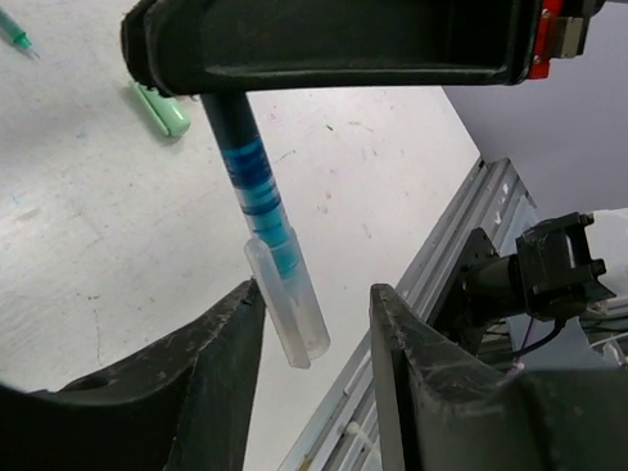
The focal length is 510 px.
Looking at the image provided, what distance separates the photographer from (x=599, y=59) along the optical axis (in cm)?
61.8

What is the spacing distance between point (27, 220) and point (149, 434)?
0.242m

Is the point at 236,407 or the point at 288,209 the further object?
the point at 288,209

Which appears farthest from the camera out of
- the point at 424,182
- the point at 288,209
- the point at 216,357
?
the point at 424,182

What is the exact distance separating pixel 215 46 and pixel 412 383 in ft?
0.218

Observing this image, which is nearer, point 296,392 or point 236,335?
point 236,335

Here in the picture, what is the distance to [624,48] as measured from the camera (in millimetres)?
600

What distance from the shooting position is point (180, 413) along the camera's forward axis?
7.4 cm

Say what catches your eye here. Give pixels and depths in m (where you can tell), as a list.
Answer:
- clear cap (288, 307)
- pale green cap (161, 113): 0.327 m

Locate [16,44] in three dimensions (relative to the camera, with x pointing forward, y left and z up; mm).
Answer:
(289, 168, 108)

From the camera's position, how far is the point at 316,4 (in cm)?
9.8

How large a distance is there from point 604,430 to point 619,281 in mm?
451

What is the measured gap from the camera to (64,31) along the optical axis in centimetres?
31.4

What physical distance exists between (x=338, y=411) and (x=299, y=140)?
22.4 cm

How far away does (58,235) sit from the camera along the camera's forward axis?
273 mm

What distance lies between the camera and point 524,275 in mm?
467

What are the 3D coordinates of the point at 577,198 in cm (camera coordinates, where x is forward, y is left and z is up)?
(72.5, -38.8, 5.5)

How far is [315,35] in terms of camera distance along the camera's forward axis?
0.330ft
